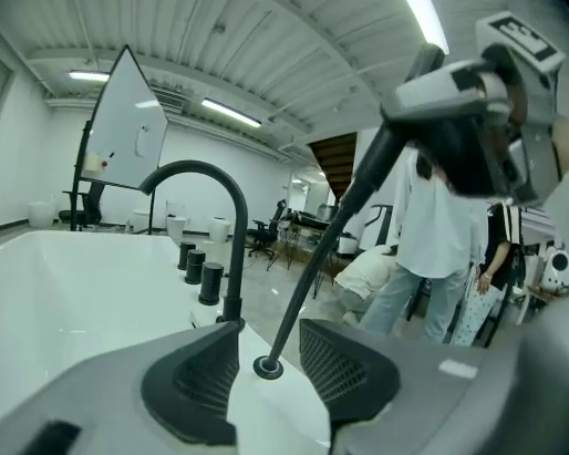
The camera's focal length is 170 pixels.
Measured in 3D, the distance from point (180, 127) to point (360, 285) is 449.1 cm.
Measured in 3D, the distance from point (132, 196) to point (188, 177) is 133.7 cm.
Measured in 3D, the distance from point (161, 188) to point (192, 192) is 71.8 cm.
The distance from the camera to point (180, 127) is 316.5 cm.
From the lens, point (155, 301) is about 27.0 cm away.
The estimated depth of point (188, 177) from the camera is 348.5 cm.
